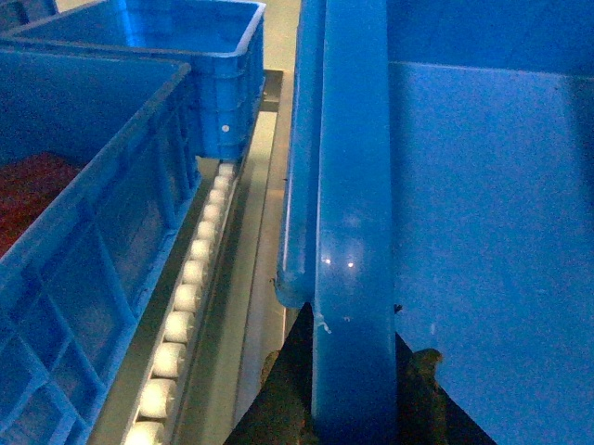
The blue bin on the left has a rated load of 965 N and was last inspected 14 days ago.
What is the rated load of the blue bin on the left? 965 N
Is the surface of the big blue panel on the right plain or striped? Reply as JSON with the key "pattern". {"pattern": "plain"}
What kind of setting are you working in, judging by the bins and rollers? A warehouse-like workstation
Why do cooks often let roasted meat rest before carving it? Resting lets the juices redistribute so less is lost when the meat is cut.
How far away from the viewer does the spot at pixel (11, 227) sit? I need it in centimetres. Tell me briefly. 42.1 cm or so.
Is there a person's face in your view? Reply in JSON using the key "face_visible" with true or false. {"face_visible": false}
Work out how far the roller track at (190, 279) is from the camera's viewpoint. I need it in centimetres. Answer in a sentence. The depth is 42.4 cm.
